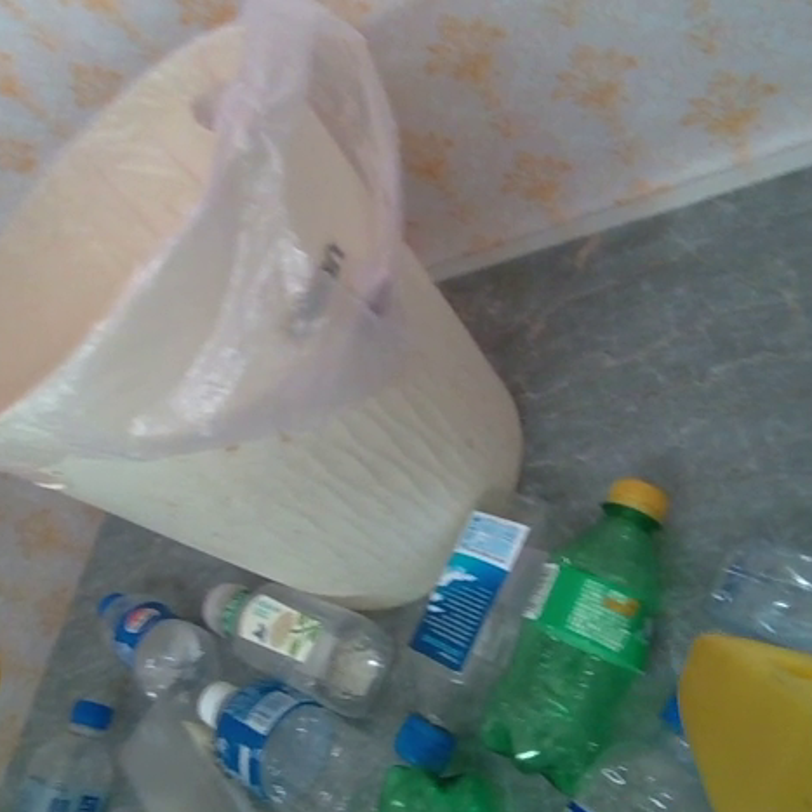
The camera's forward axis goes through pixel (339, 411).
**How far and in which direction is the bottle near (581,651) from the gripper's fingertips? Give it as x, y, z in centimetres using camera axes x right, y up, z backward.**
(11.7, -8.1, -23.5)

